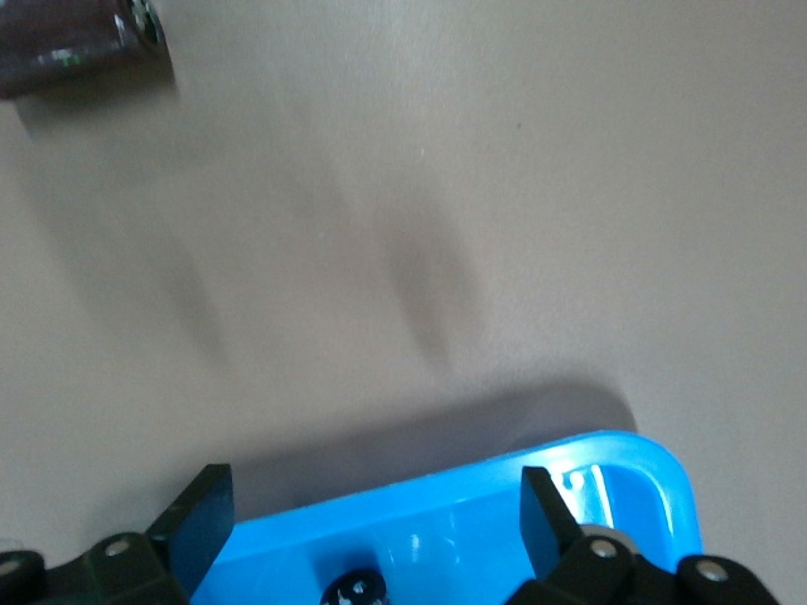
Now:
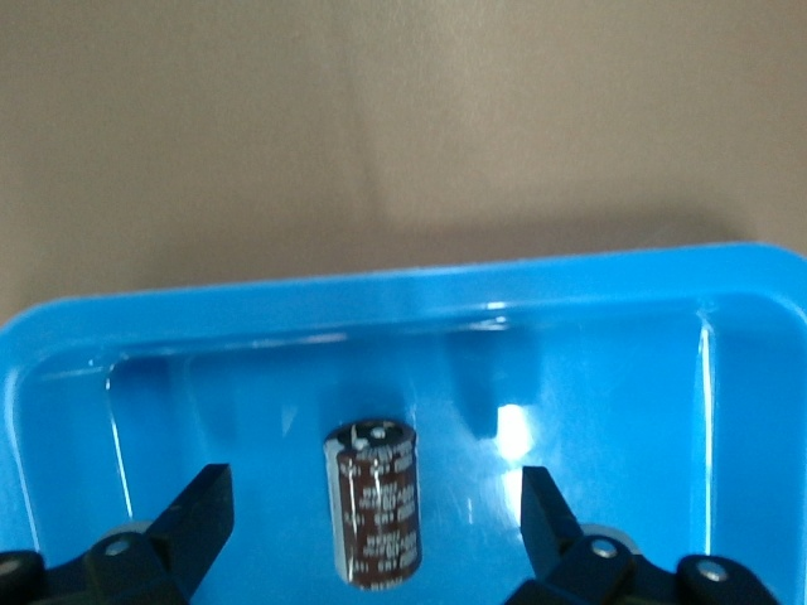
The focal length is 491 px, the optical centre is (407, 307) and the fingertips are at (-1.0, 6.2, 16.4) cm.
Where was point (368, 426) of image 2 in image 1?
[351, 584]
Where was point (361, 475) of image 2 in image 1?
out of view
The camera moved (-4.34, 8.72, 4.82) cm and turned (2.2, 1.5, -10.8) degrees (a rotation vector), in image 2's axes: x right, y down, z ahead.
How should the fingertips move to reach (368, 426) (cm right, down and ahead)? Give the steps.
Same point in image 1: (351, 584)
Lens distortion: small
Corrected for the turn = (351, 584) rotated by (-2.2, -1.5, 10.8) degrees = (282, 594)
Disparity in y = 594 - 426 = 168 px
Pixels from centre = 594 - 307 = 287 px
Depth = (focal length · move down - pixels from centre · move ahead) / disparity = (491 · 8.72 - 287 · 4.82) / 168 = (4281.52 - 1383.34) / 168 = 2898.18 / 168 = 17.3 cm
Right of the camera = (x - centre x) · depth / focal length = (368 - 407) · 17.3 / 491 = -1.4 cm
Down from the camera = (y - centre y) · depth / focal length = (426 - 307) · 17.3 / 491 = 4.2 cm
From the fingertips = (right, down, depth) - fingertips = (-1.4, 4.2, 17.3) - (-1.0, 6.2, 16.4) = (-0.4, -2.0, 0.9) cm
Would closing now pinch that exact spot? no
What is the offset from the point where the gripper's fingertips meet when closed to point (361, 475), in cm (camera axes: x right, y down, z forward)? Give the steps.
Same point in image 1: out of view, so can't triangulate
Estimated depth ≈ 14.8 cm
Right of the camera = (x - centre x) · depth / focal length = (361 - 407) · 14.8 / 491 = -1.4 cm
Down from the camera = (y - centre y) · depth / focal length = (475 - 307) · 14.8 / 491 = 5.1 cm
From the fingertips = (right, down, depth) - fingertips = (-1.4, 5.1, 14.8) - (-1.0, 6.2, 16.4) = (-0.4, -1.1, -1.6) cm
Would closing now pinch that exact spot? maybe
